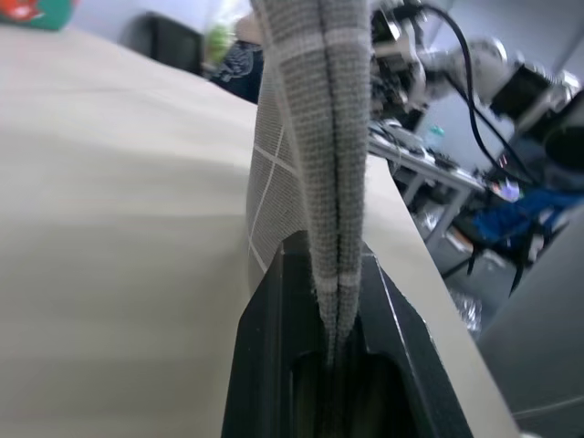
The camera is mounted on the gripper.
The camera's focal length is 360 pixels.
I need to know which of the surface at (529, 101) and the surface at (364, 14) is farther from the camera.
surface at (529, 101)
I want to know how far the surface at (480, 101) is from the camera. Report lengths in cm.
39.7
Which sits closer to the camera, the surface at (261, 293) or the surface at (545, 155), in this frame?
surface at (261, 293)
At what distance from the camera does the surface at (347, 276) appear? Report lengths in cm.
6.0
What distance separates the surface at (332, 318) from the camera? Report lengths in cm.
6.1
